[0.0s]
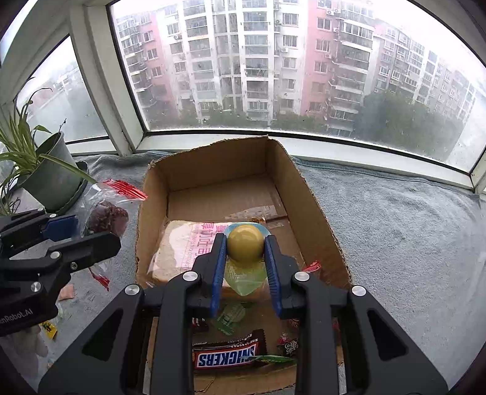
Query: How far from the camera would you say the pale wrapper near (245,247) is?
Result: 109 mm.
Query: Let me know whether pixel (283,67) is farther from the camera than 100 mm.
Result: Yes.
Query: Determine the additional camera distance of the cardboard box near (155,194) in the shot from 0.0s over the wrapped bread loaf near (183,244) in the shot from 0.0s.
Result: 52 mm.
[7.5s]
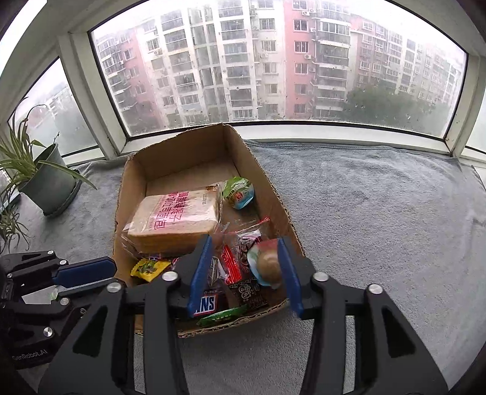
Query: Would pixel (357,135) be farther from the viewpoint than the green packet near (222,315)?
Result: Yes.
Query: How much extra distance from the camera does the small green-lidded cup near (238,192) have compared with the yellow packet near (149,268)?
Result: 77 mm.
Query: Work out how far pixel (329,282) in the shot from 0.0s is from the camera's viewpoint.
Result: 153 mm.
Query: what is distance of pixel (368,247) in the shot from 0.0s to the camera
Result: 201 mm.
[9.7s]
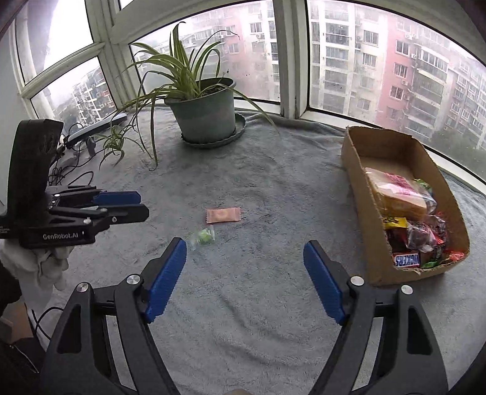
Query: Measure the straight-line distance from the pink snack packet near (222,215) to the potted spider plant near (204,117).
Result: 192 mm.
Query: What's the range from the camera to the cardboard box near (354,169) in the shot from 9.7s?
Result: 247 mm.
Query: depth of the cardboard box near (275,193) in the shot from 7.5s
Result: 183 mm.
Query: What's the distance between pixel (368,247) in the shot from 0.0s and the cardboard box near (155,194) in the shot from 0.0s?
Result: 281 mm.
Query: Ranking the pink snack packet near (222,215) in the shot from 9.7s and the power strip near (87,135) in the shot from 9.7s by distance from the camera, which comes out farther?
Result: The power strip.
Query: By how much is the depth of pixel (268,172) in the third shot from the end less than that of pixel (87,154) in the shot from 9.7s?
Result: 224 mm.
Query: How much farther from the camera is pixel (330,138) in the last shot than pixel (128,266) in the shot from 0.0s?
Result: 149 mm.
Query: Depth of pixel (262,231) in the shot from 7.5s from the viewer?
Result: 191 mm.
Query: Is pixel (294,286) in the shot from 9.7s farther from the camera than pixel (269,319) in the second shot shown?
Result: Yes.
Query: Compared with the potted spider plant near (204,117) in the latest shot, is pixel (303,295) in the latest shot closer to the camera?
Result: Yes.
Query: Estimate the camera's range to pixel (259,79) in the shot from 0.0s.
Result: 241 mm.
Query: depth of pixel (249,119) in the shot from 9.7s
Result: 439 mm.
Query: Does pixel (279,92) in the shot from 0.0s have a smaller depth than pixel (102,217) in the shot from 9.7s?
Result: No.
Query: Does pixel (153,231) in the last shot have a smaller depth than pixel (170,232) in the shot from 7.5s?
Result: No.
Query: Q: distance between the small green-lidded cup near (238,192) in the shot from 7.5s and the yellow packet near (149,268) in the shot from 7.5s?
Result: 138 mm.
